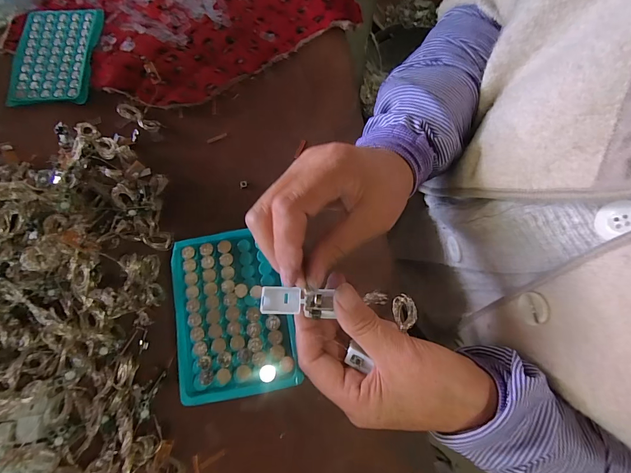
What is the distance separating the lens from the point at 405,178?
244mm

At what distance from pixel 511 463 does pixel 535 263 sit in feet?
0.420

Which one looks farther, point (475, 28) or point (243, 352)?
point (475, 28)

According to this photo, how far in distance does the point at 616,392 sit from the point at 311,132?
315mm

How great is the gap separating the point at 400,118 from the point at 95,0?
0.420m

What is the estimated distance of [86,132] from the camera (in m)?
0.324

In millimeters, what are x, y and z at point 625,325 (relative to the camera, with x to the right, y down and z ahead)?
(171, 49, 189)

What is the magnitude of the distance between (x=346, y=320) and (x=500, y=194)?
0.465 ft

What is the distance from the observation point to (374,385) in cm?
21.4

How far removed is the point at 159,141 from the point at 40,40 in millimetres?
207

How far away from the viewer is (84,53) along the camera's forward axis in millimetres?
385

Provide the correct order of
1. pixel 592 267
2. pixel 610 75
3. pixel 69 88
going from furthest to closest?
1. pixel 69 88
2. pixel 592 267
3. pixel 610 75

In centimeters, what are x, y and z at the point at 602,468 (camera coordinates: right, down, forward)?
(17.9, 14.5, 21.4)

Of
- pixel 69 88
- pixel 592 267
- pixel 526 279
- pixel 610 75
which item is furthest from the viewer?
pixel 69 88

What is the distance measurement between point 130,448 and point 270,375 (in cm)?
12.3

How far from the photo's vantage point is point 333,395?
218mm

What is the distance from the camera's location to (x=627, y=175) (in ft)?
0.591

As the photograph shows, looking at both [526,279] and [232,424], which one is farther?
[232,424]

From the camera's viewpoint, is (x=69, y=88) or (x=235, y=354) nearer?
(x=235, y=354)

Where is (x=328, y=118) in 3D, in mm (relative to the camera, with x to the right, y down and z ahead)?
(14, -127, 366)

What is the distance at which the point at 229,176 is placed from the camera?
0.352m

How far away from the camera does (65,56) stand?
15.16 inches

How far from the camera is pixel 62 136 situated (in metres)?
0.333
